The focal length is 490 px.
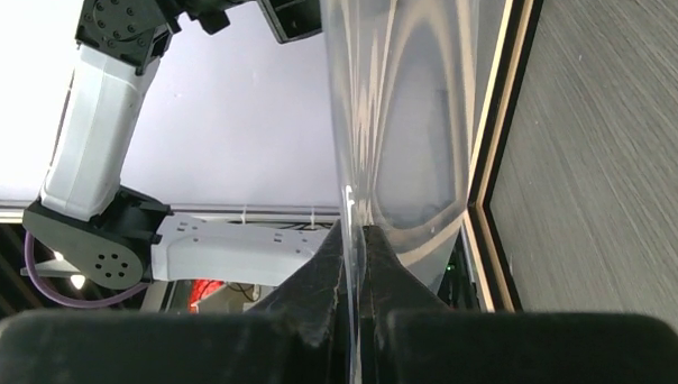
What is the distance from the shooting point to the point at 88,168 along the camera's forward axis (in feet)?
1.521

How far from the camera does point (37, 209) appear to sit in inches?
18.92

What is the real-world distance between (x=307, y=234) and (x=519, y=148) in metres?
0.268

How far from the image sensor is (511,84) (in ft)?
1.258

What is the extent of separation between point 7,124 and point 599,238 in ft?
2.956

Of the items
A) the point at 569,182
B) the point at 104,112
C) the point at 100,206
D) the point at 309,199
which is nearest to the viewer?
the point at 569,182

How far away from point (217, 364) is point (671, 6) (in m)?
0.244

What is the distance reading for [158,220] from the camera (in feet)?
1.762

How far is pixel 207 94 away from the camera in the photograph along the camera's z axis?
2.564 feet

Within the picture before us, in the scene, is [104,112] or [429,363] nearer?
[429,363]

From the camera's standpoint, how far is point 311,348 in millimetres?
45

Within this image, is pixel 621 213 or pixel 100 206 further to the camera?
pixel 100 206

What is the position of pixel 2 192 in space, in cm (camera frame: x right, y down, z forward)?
(-62.5, 0.0, 93.6)

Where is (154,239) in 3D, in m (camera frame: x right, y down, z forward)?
(-0.190, 0.049, 0.516)

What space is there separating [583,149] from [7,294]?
3451 millimetres

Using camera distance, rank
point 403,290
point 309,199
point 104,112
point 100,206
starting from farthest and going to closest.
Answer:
1. point 309,199
2. point 100,206
3. point 104,112
4. point 403,290

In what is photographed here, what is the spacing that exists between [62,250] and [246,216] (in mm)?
461

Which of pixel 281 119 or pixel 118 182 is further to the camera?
pixel 281 119

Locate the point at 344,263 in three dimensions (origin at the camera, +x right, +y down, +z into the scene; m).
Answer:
(0.001, 0.015, 0.105)

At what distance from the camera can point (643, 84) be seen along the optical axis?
219mm

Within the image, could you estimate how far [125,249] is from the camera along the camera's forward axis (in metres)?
0.494

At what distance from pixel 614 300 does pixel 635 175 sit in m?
0.066

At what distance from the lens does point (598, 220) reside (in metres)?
0.261
